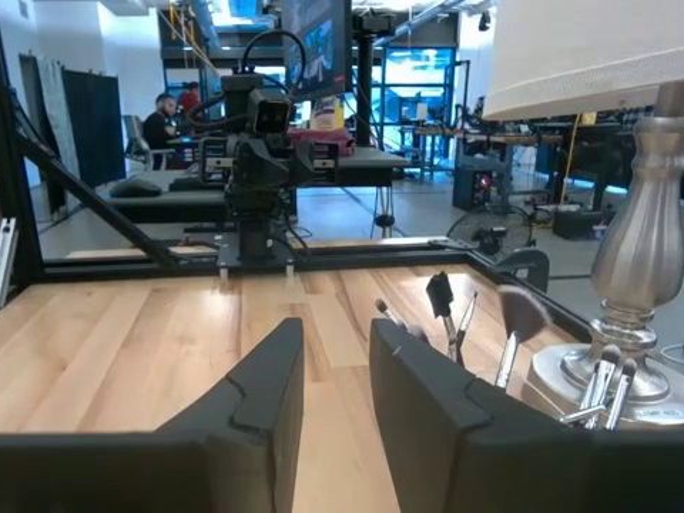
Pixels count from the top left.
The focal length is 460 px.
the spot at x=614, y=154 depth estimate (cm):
436.9
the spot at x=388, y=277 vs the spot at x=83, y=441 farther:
spot at x=388, y=277
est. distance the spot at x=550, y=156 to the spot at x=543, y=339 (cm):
482.2
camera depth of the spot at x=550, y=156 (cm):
486.7
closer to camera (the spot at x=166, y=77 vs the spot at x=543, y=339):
spot at x=543, y=339
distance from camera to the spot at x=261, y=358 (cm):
8.0
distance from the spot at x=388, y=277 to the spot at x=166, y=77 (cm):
518.9
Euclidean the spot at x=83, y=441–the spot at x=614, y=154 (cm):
506.3
